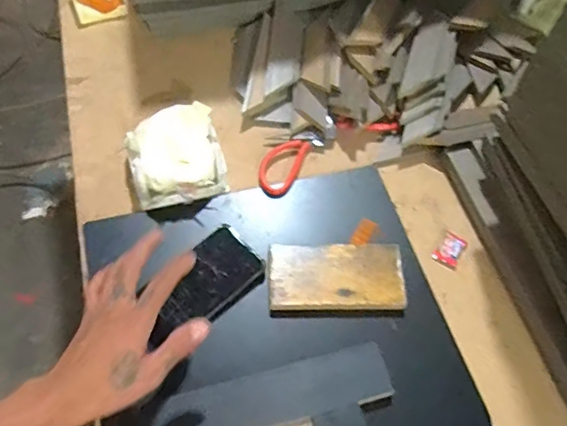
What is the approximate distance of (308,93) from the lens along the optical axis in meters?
0.719

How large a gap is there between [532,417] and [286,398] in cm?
25.8

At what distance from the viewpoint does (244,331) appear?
1.848 feet

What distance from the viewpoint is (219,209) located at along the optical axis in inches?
25.23

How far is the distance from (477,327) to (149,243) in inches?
14.74

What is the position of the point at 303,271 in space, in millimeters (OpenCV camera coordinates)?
(23, 67, 595)

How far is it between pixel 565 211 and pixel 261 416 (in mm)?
377

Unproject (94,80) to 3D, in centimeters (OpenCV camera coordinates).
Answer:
(-26.9, -18.9, 73.9)

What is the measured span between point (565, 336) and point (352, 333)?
23.1 cm

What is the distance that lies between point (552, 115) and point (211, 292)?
0.403 meters

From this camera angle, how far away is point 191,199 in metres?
0.633

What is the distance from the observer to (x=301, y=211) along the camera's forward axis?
64.1cm

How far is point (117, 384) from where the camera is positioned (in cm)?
41.2

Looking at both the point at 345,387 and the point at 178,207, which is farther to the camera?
the point at 178,207

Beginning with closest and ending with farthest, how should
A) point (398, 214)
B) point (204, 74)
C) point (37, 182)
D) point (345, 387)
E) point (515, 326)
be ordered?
point (345, 387) → point (515, 326) → point (398, 214) → point (204, 74) → point (37, 182)

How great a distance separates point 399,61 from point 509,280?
0.323 meters

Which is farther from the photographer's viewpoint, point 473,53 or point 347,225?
point 473,53

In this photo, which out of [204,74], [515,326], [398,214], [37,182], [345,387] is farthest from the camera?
[37,182]

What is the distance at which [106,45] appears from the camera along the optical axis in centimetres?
77.1

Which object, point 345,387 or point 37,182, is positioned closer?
point 345,387

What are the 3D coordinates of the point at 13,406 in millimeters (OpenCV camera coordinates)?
(-203, 145, 390)

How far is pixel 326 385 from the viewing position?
0.534m

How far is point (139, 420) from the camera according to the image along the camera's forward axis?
0.506 metres
